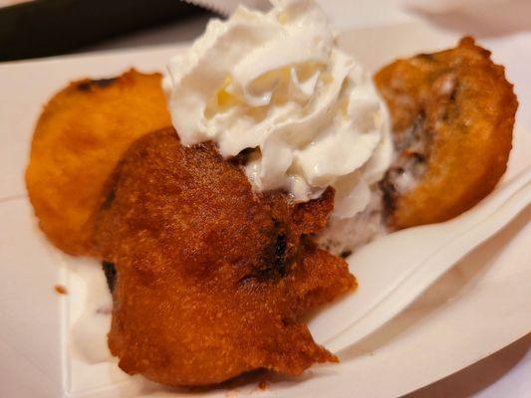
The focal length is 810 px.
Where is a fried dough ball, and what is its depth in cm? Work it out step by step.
Pixel: (209, 268)
Opposite edges: (118, 166), (303, 369)
Size in the image = √((303 - 118)² + (369 - 166)²) = 275 px
True size ≈ 6.2 cm
Distance from the camera = focal length × true size / size in the image = 810 × 6.2 / 275 = 18.3 cm
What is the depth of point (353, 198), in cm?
20.5
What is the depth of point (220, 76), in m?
0.189
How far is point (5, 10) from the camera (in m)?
0.249
